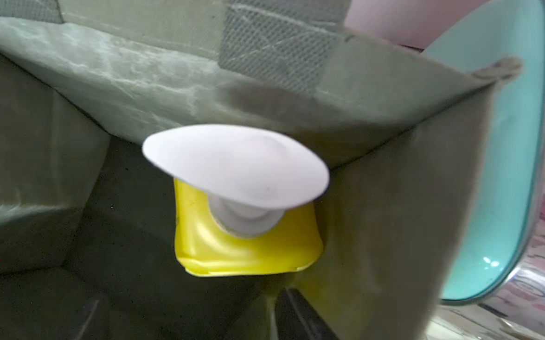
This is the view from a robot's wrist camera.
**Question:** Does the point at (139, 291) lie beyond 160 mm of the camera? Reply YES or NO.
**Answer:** YES

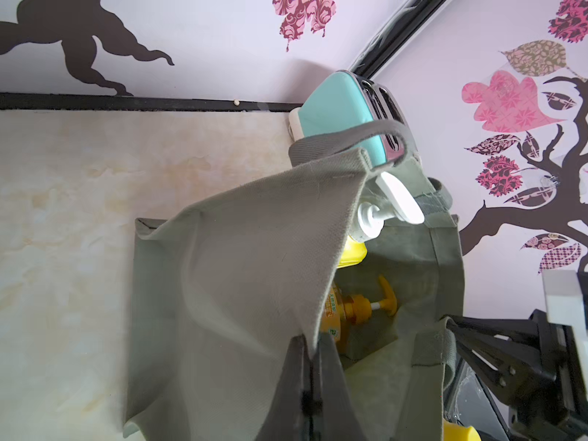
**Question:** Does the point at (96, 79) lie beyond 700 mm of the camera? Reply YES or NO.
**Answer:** NO

